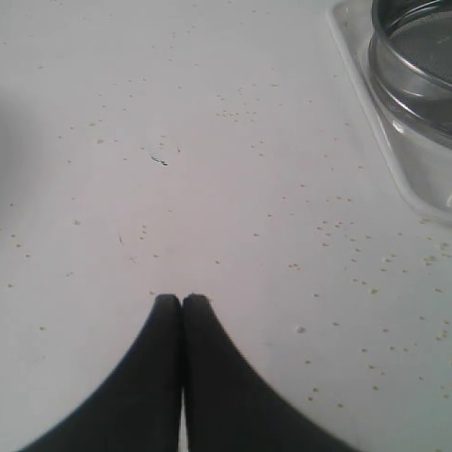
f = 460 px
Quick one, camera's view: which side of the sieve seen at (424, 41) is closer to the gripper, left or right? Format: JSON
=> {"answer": "left"}
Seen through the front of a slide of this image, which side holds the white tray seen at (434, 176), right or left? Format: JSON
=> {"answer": "right"}
